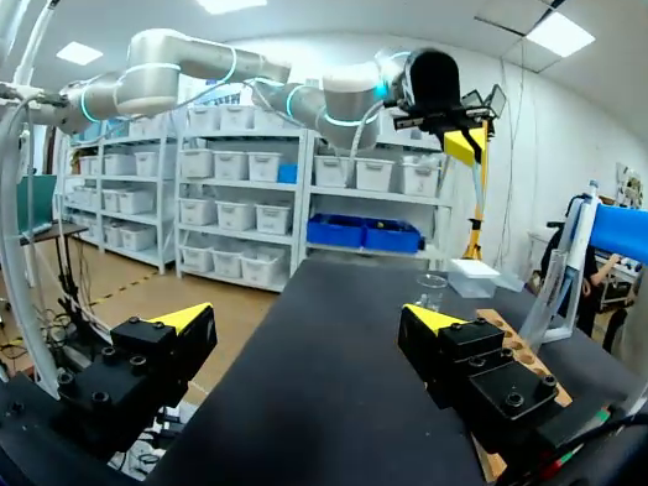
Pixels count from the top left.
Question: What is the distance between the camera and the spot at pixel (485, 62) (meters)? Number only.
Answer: 1.901

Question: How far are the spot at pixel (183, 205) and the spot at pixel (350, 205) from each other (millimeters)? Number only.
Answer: 1547

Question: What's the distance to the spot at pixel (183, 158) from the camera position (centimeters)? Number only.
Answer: 194.2

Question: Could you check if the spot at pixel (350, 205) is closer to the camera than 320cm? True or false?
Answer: true

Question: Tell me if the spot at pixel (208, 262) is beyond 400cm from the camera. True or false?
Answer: false

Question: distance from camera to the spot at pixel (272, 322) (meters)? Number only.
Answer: 0.442

